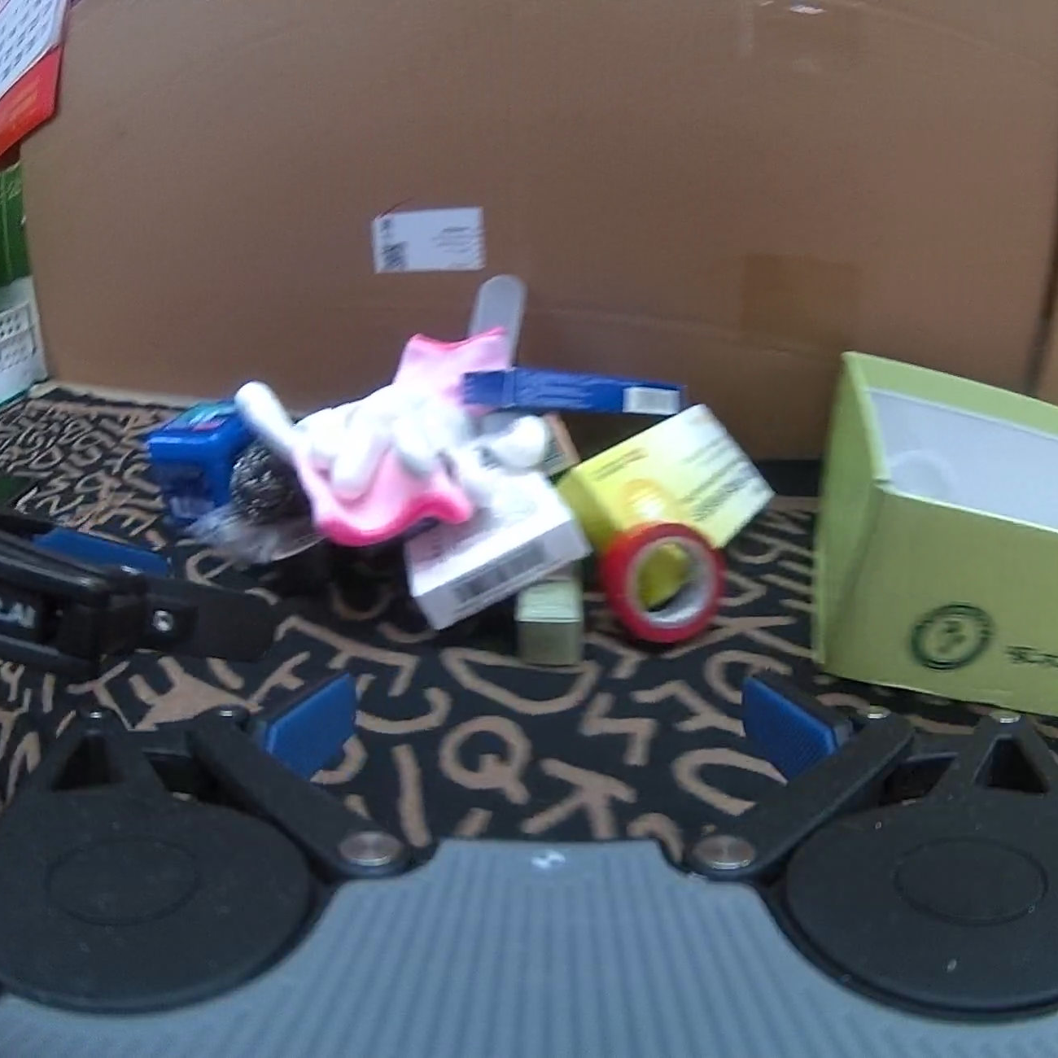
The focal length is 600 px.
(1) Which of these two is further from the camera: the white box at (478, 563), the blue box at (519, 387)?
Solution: The blue box sits farther back.
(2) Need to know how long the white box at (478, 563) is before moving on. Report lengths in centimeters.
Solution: It's about 6.8 cm long.
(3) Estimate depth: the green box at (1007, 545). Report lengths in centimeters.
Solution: Maybe 16.7 cm.
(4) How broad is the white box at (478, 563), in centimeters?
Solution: I'd estimate 3.5 cm.
